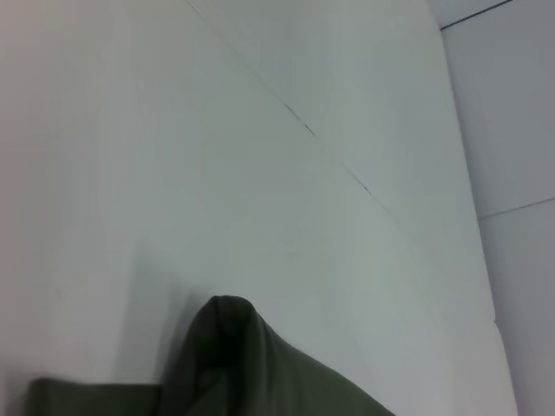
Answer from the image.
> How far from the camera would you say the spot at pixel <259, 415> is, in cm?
29.9 cm.
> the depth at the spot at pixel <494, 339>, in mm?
934 mm.
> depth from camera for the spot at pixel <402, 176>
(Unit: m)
0.765 m.
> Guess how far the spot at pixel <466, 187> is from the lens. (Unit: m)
1.076 m.
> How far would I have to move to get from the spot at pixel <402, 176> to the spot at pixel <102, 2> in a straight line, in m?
0.484 m.
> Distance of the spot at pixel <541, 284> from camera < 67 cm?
No.
